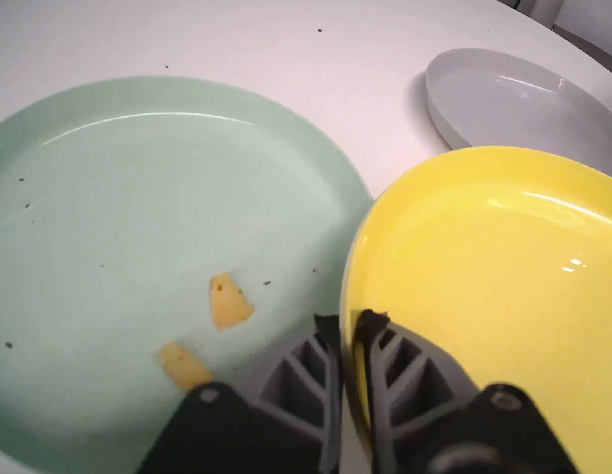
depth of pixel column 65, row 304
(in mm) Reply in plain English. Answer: About 142 mm.
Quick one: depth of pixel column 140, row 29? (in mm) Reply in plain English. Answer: Depth: 274 mm.
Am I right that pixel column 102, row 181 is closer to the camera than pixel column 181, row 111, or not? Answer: yes
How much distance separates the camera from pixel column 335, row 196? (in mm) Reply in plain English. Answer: Estimated at 186 mm.
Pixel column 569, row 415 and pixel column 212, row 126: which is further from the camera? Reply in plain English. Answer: Pixel column 212, row 126 is deeper.
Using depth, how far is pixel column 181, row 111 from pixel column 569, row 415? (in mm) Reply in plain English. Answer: The distance is about 244 mm.
